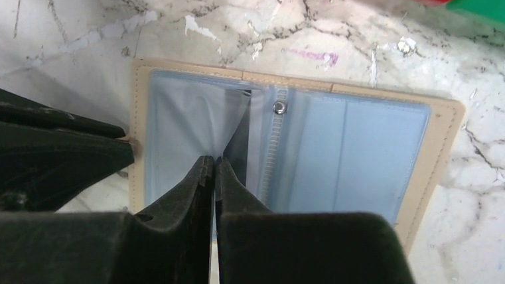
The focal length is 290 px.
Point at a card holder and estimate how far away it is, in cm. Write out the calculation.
Pixel: (347, 154)
Endpoints: (130, 133), (438, 177)
Span in pixels = √((438 - 130)² + (177 - 133)²) = 311 px
Physical span ≈ 16.5 cm
Depth = focal length × physical span / span in pixels = 290 × 16.5 / 311 = 15.4 cm
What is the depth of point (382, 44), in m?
0.13
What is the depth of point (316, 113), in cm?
14.4
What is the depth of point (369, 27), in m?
0.13
